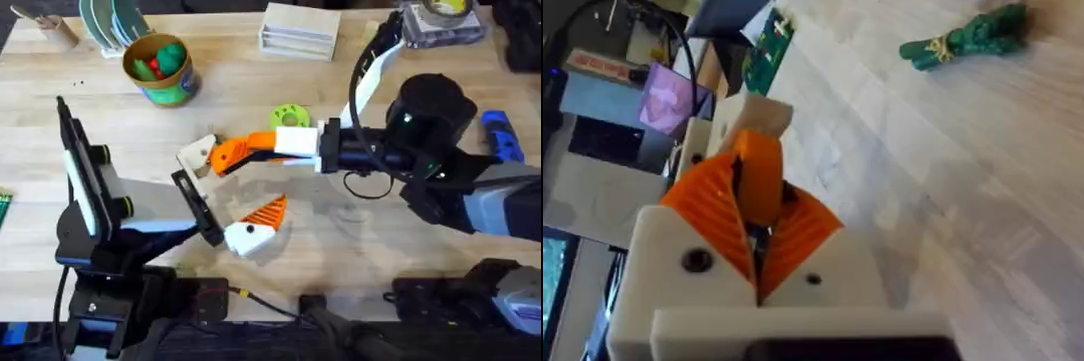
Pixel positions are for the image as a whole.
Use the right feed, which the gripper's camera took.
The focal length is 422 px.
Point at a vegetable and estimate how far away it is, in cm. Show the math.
Pixel: (965, 34)
Edge pixels: (910, 61), (1025, 23)
Span in the image = √((1025 - 910)² + (61 - 23)²) = 121 px
Real span ≈ 8.9 cm
Depth = focal length × real span / span in the image = 422 × 8.9 / 121 = 31.0 cm
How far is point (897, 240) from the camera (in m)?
0.35
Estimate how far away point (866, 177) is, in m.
0.41
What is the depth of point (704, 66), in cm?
197.7
